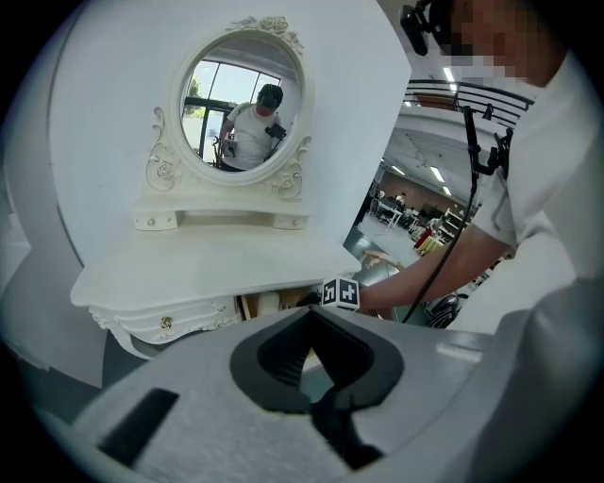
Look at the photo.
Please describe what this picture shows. A wide-angle view from a gripper shows its dark jaws in front of an ornate cream piece of furniture with a mirror, while a person in a white top stands to the right in a large indoor space.
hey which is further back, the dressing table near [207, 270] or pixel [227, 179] Pixel [227, 179].
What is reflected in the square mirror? The mirror is oval rather than square, and it reflects a person in a white top in front of bright windows.
